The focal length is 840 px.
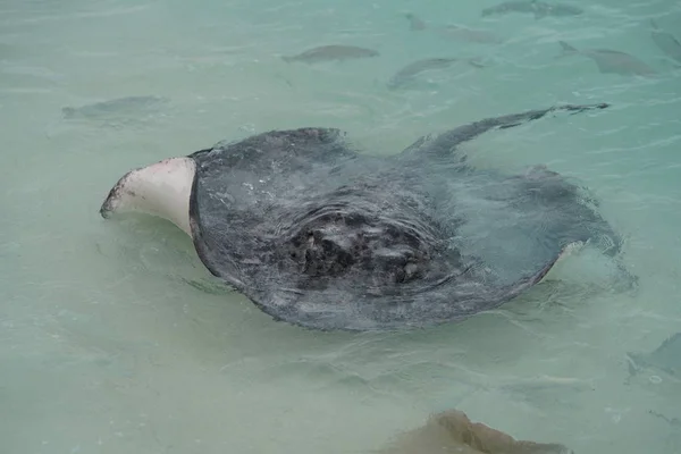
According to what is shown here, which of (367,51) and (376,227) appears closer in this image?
(376,227)

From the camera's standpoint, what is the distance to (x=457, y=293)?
4062mm

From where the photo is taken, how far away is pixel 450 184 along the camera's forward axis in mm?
5410

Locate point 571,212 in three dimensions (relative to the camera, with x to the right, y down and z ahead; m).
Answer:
(1.42, -0.09, 5.14)

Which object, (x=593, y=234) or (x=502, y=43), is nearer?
(x=593, y=234)

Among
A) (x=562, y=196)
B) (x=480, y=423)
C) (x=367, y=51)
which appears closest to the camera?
(x=480, y=423)

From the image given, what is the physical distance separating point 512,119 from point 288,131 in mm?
1534

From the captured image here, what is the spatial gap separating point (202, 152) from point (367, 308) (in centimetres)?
192

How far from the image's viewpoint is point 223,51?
311 inches

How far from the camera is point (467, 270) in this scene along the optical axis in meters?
4.34

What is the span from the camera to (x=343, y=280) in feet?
13.3

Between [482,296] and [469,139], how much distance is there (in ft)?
6.17

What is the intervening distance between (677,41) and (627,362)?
14.0 feet

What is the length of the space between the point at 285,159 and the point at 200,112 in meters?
1.59

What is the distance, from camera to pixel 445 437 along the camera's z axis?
149 inches

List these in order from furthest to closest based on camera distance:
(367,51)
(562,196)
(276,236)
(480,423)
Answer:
(367,51)
(562,196)
(276,236)
(480,423)

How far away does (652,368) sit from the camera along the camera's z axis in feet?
14.1

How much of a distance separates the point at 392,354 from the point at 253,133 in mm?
2724

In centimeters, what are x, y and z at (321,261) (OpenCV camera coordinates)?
(-9, 17, 412)

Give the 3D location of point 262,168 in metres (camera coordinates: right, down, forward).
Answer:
(-0.50, -0.37, 5.37)

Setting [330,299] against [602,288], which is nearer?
[330,299]

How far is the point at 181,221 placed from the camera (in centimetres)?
458

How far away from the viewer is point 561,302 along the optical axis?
4.66 meters
